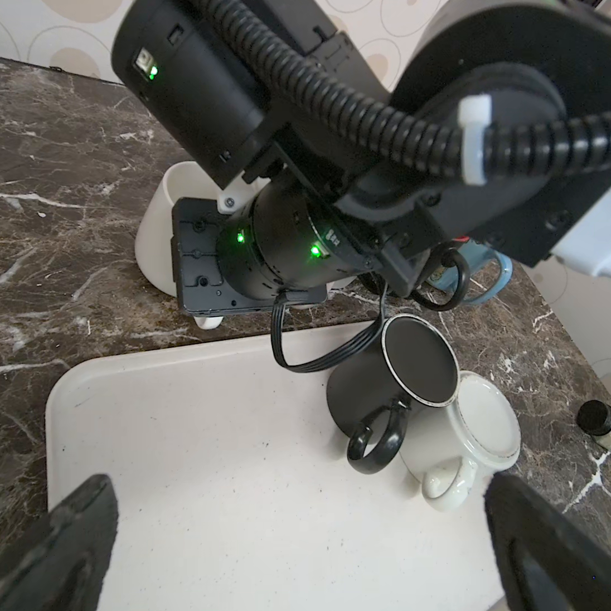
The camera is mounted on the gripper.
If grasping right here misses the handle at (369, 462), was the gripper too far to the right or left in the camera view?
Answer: left
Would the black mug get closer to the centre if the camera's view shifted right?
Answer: yes
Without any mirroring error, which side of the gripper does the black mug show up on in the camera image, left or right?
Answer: right
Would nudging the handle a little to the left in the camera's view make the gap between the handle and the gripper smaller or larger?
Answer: smaller
